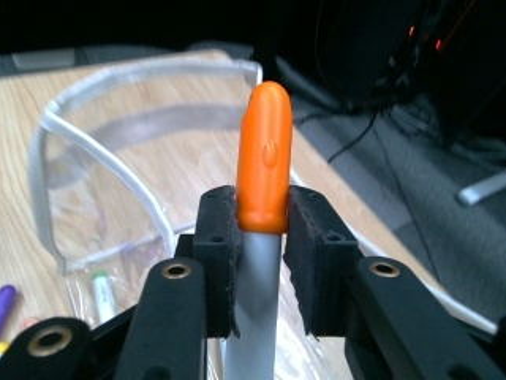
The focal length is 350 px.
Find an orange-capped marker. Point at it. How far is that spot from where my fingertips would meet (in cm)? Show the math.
Where the fingertips would meet: at (259, 210), depth ≈ 11.2 cm
Orange-capped marker: at (263, 163), depth ≈ 10.7 cm
Forward = object depth − fingertip depth = 10.7 − 11.2 = -0.5 cm
Right of the fingertips ≈ 0.1 cm
Down from the fingertips ≈ -1.5 cm
Total distance = √(forward² + right² + down²) = √((-0.5)² + 0.1² + (-1.5)²) = 1.6 cm
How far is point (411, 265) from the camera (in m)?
0.43
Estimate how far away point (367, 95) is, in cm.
167.4
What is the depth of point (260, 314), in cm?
9.6
